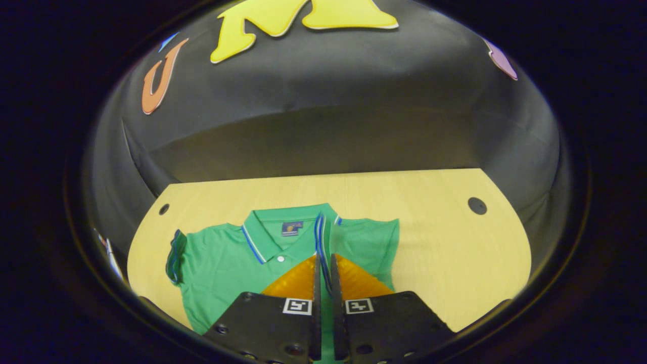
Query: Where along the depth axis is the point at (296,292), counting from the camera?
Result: Its depth is about 83 millimeters.
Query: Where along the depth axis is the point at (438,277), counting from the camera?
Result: Its depth is about 176 millimeters.
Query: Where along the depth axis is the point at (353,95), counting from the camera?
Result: Its depth is about 248 millimeters.
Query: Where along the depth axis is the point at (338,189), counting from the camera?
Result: Its depth is about 352 millimeters.
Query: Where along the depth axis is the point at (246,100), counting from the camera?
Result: Its depth is about 257 millimeters.
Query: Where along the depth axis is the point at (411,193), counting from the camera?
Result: Its depth is about 316 millimeters.
